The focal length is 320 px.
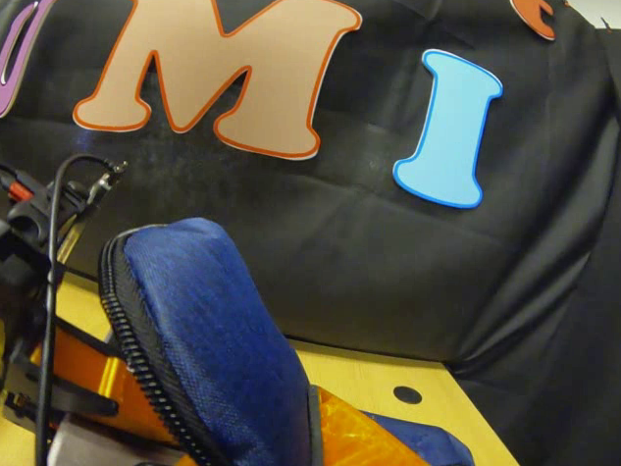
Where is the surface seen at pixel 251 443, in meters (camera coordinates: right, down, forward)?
(-0.014, 0.056, 0.057)

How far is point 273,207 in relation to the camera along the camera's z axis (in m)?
0.438

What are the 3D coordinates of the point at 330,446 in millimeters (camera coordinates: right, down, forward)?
(6, 76, 78)

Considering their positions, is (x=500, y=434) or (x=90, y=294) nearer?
(x=90, y=294)

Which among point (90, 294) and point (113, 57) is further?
point (90, 294)

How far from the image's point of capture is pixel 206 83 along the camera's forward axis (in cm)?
36.4

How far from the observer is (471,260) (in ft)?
1.620

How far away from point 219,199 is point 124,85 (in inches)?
9.28

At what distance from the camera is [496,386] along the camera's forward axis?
604mm

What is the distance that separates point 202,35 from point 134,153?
8.30 inches

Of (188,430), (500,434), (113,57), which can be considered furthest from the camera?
(500,434)

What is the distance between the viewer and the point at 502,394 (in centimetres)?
61.4

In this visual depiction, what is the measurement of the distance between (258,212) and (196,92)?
21.2cm

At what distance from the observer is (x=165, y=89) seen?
13.84 inches

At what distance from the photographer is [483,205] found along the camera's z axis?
0.472 meters

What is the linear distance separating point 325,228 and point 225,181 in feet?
0.529

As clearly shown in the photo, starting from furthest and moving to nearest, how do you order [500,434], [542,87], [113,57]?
[500,434] > [542,87] > [113,57]

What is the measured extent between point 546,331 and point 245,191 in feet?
2.534

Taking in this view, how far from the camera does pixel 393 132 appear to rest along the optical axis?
433mm

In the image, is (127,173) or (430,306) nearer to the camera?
(127,173)

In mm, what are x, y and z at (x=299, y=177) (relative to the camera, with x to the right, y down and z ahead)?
(-15, -89, 432)

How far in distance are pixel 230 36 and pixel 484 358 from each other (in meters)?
0.827

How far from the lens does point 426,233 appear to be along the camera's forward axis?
0.471 m
